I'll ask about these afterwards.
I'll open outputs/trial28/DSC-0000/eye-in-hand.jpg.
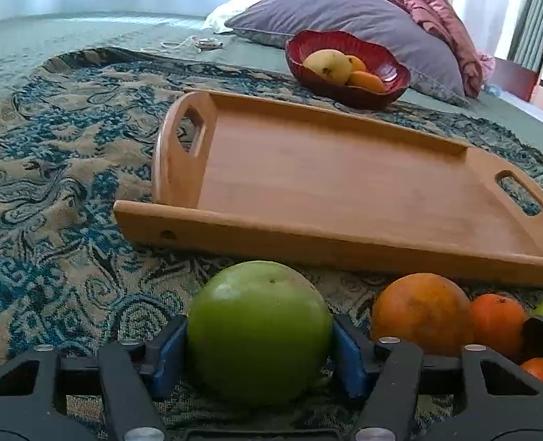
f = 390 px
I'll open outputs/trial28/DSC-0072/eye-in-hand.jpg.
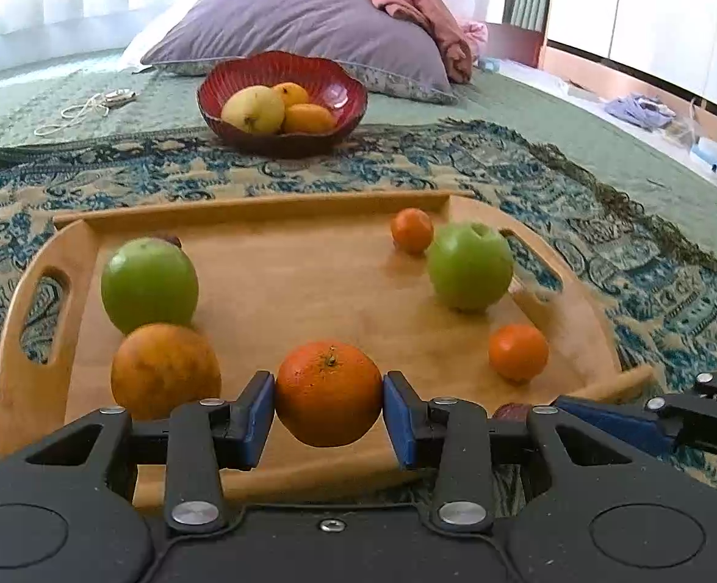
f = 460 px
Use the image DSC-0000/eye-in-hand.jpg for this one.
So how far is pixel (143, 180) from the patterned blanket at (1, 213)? Approx. 104 mm
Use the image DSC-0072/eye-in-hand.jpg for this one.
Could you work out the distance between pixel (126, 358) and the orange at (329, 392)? Approx. 98 mm
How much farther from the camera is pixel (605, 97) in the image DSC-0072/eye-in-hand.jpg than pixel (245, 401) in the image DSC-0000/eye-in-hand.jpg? 1141 mm
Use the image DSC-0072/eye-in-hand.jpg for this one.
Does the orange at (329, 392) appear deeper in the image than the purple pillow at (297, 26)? No
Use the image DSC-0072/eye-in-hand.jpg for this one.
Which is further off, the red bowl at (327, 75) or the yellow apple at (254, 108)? The red bowl
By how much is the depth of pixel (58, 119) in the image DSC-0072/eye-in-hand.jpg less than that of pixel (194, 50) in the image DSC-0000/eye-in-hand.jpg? 170 mm
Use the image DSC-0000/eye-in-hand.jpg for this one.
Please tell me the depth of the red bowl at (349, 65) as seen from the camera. Approx. 589 mm
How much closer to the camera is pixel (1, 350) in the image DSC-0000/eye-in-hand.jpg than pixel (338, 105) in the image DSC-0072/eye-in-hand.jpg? 433 mm
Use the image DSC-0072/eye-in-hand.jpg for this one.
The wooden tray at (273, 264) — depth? Approx. 320 mm
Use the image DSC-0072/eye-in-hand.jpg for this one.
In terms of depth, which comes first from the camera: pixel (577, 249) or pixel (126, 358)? Pixel (126, 358)
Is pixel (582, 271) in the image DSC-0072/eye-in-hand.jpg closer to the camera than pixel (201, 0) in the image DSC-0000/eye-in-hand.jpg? Yes
